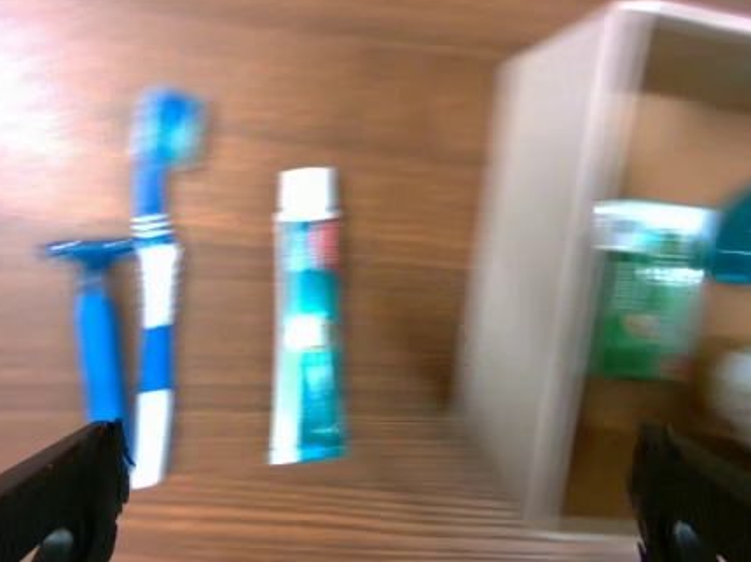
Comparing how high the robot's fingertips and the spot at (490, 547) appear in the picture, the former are higher.
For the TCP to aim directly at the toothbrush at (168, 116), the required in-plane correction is 10cm left and 1cm up.
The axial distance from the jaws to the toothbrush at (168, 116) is 18cm.
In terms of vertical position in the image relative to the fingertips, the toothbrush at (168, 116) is further up.
